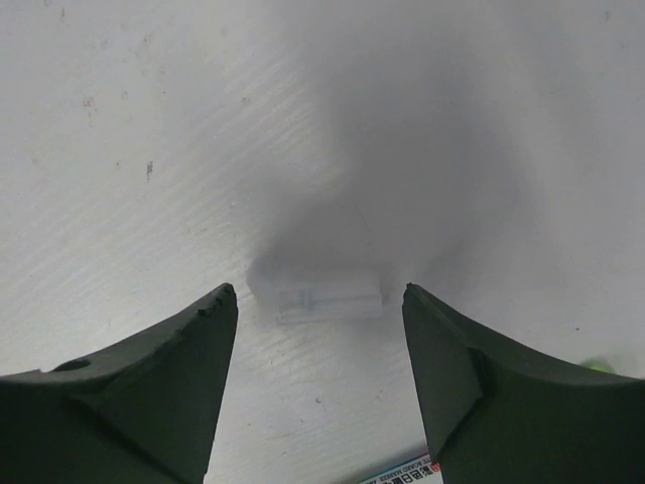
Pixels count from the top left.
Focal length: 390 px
range to pixel <329, 352>	0.165 m
further back: pixel <433, 156> or pixel <205, 330>	pixel <433, 156>
pixel <221, 166> distance to camera	0.154 m
Euclidean distance pixel <329, 352> to pixel <400, 253>	0.052 m
